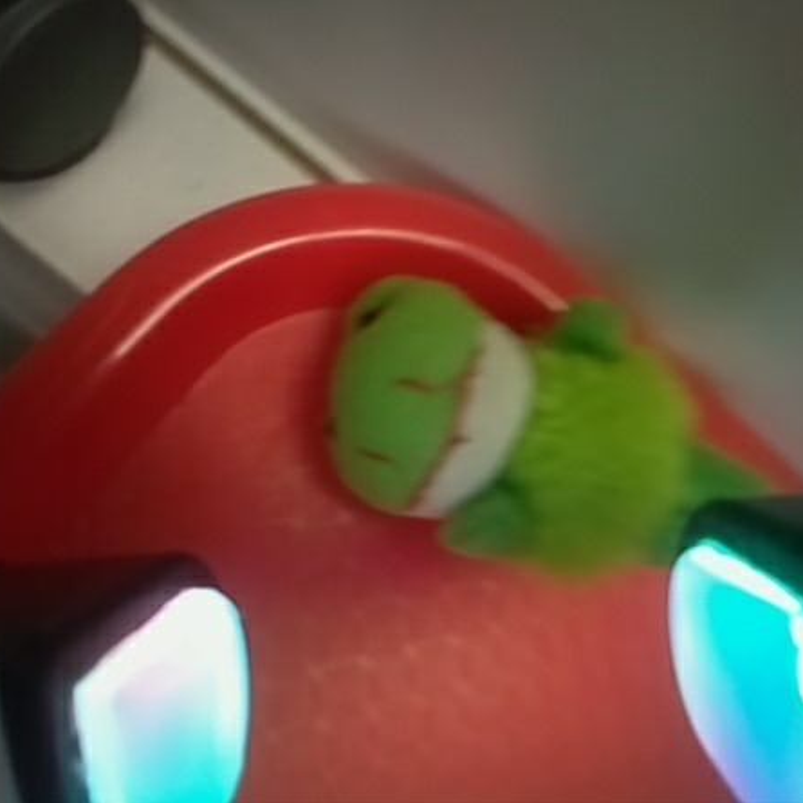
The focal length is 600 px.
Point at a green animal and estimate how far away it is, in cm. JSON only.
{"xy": [515, 437], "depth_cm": 8.7}
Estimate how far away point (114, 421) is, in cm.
8.7
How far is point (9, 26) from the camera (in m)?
0.070
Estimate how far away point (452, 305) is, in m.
0.091
